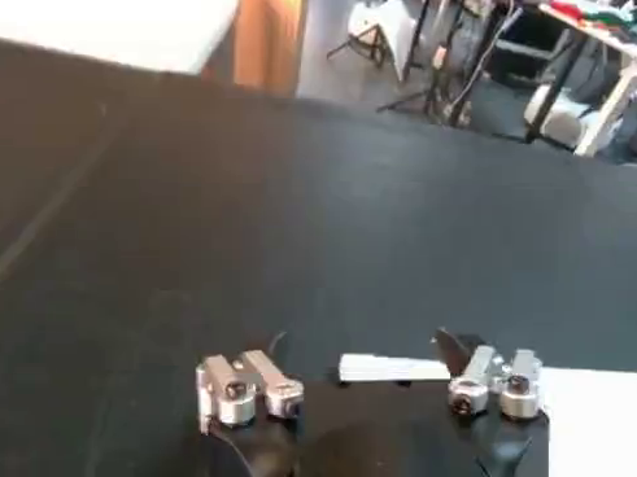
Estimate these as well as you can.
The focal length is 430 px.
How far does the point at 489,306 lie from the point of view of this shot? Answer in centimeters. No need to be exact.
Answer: About 31 centimeters from the camera.
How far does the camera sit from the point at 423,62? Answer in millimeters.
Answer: Somewhere near 3271 millimeters.
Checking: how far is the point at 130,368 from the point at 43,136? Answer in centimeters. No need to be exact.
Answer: About 24 centimeters apart.
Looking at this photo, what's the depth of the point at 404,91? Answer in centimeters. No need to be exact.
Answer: About 292 centimeters.
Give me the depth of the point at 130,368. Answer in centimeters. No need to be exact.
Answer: Estimated at 23 centimeters.
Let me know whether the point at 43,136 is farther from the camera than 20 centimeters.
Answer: yep
